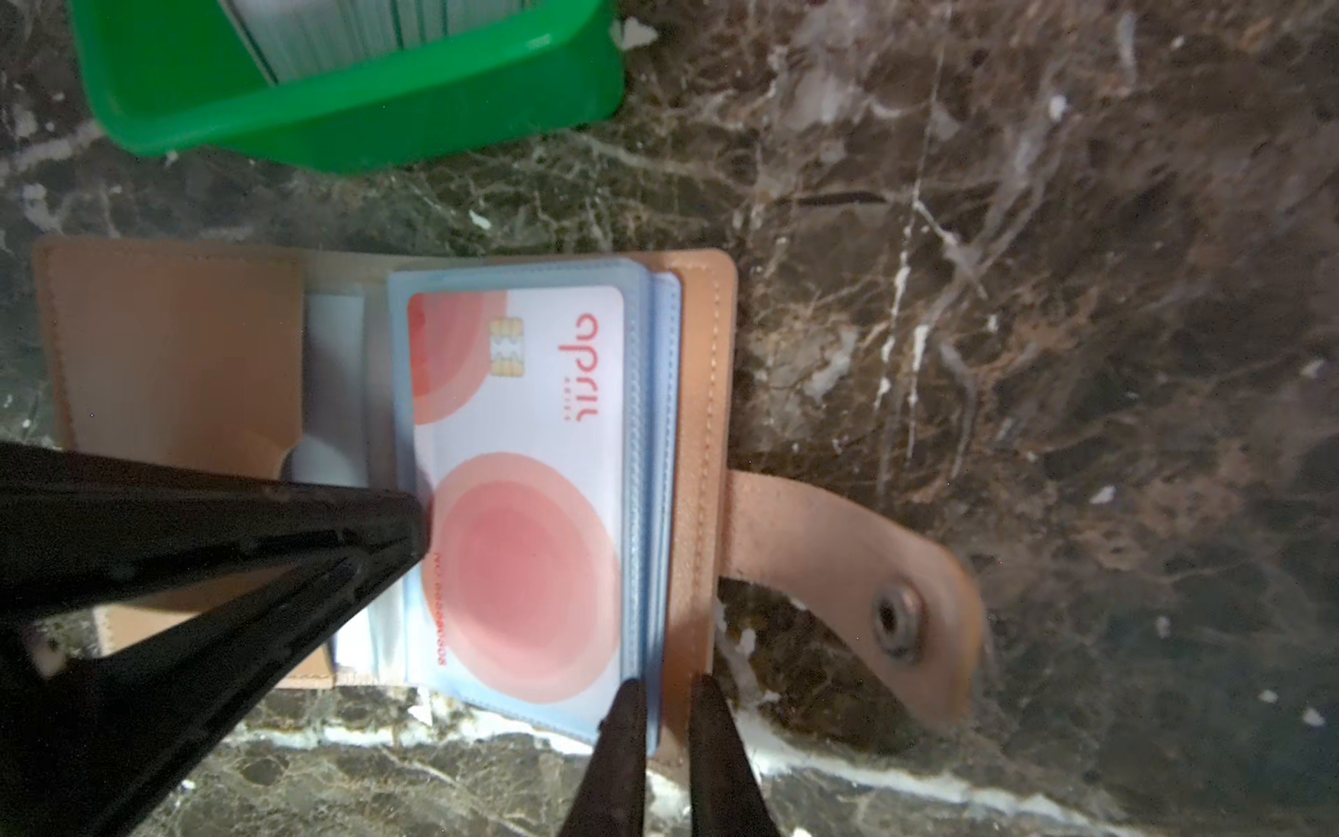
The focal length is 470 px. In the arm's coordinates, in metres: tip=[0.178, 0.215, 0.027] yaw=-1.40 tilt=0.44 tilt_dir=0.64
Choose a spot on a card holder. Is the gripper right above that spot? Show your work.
Card holder: pixel (706, 377)
Where the gripper would land: (666, 697)
Error right in the image ≈ 0.007 m
Error up in the image ≈ 0.061 m
Image right, in the arm's axes = (cos(yaw), sin(yaw)) = (cos(-1.40), sin(-1.40)) = (0.170, -0.985)
Image up, in the arm's axes = (-sin(yaw), cos(yaw)) = (0.985, 0.170)
Move = error right · image right + error up · image up = 0.007 · (0.170, -0.985) + 0.061 · (0.985, 0.170) = (0.061, 0.003) m
Goal = tip + move = (0.178, 0.215) + (0.061, 0.003) = (0.239, 0.218) m
Distance to move = √(0.061² + 0.003²) = 0.061 m
Lined up (within 0.02 m)? 0.061 ≥ 0.02, so no
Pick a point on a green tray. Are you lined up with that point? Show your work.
Green tray: pixel (363, 109)
Where the gripper would land: (666, 697)
Error right in the image ≈ -0.046 m
Error up in the image ≈ 0.100 m
Image right, in the arm's axes = (cos(yaw), sin(yaw)) = (cos(-1.40), sin(-1.40)) = (0.170, -0.985)
Image up, in the arm's axes = (-sin(yaw), cos(yaw)) = (0.985, 0.170)
Move = error right · image right + error up · image up = -0.046 · (0.170, -0.985) + 0.100 · (0.985, 0.170) = (0.091, 0.062) m
Goal = tip + move = (0.178, 0.215) + (0.091, 0.062) = (0.269, 0.277) m
Distance to move = √(0.091² + 0.062²) = 0.110 m
Lined up (within 0.02 m)? 0.110 ≥ 0.02, so no
